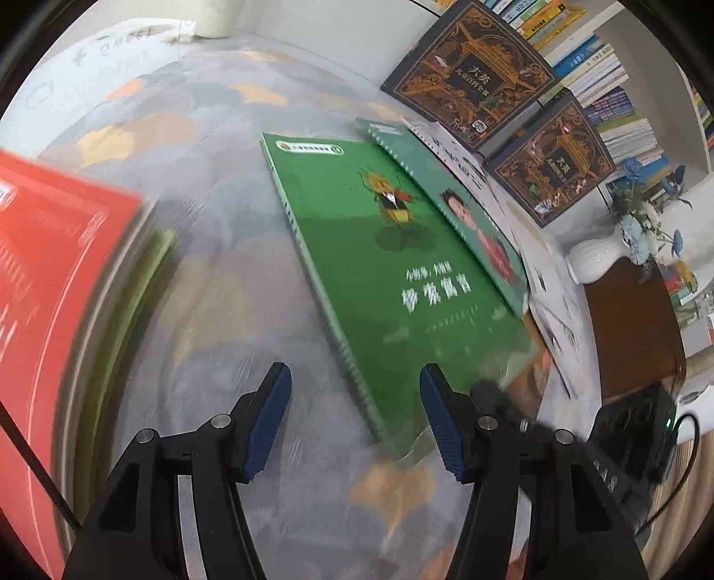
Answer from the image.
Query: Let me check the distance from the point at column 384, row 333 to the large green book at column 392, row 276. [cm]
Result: about 3.7cm
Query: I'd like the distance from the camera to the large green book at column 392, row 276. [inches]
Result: about 6.4in
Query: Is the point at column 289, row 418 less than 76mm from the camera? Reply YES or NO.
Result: NO
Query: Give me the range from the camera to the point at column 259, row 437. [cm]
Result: about 7.4cm
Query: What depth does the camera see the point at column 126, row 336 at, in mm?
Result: about 83mm
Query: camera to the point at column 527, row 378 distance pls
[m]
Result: about 0.214m
